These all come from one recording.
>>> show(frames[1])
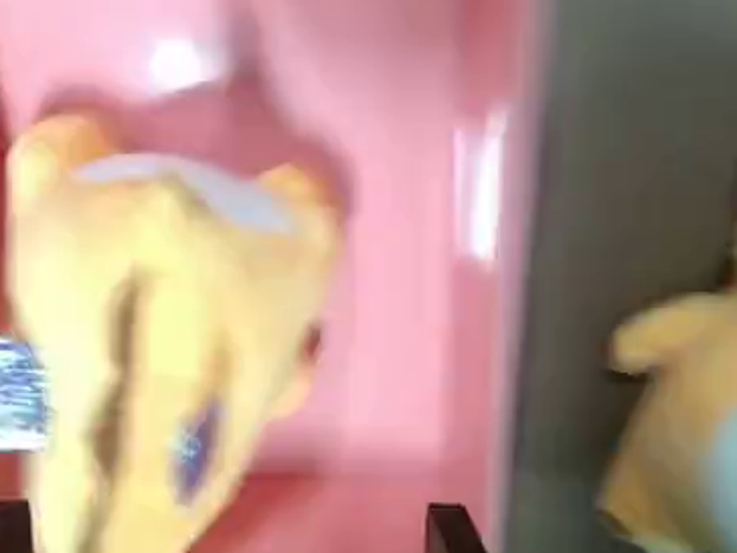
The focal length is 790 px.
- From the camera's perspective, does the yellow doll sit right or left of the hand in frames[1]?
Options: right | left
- left
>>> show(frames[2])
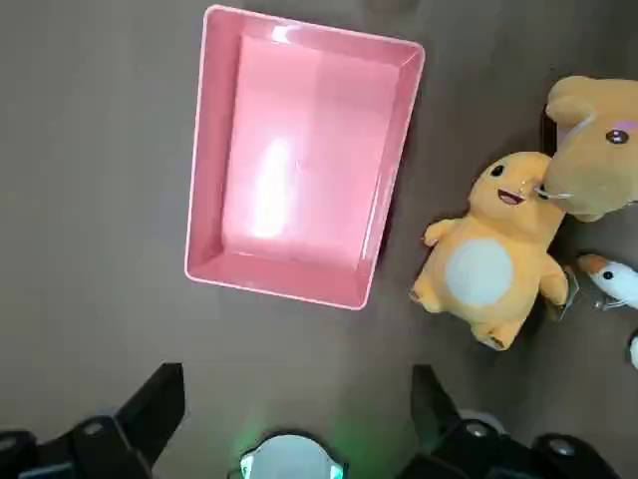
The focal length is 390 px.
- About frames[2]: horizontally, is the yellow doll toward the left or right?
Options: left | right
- right
